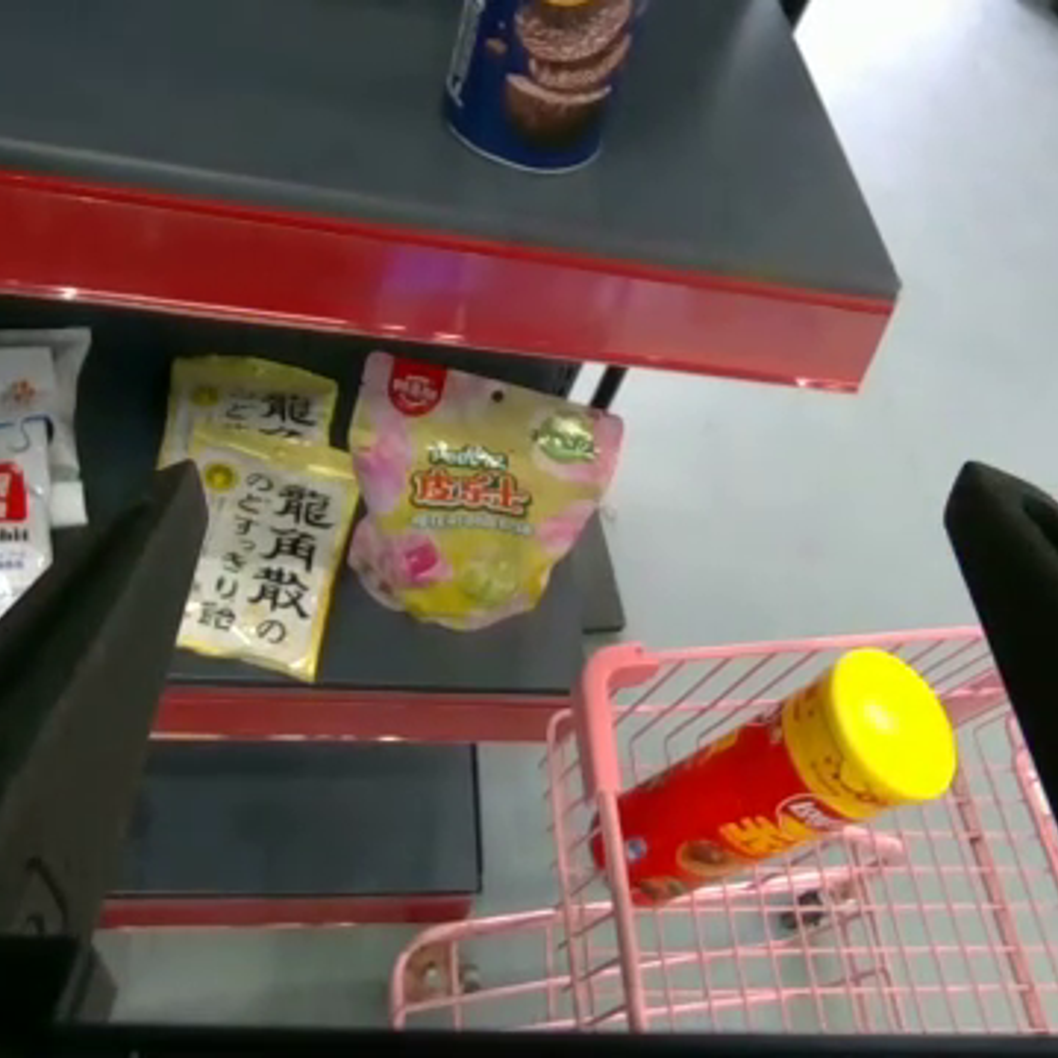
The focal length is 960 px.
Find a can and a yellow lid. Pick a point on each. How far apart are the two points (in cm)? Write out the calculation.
Can: at (847, 753), depth ≈ 40.7 cm
Yellow lid: at (883, 700), depth ≈ 42.0 cm
Difference in the image plane ≈ 2.9 cm
Depth difference = 42.0 - 40.7 = 1.3 cm
Distance = √(difference in the image plane² + depth difference²) = √(2.9² + 1.3²) = 3.2 cm
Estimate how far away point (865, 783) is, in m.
0.405
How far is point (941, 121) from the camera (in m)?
2.407
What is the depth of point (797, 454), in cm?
171.4
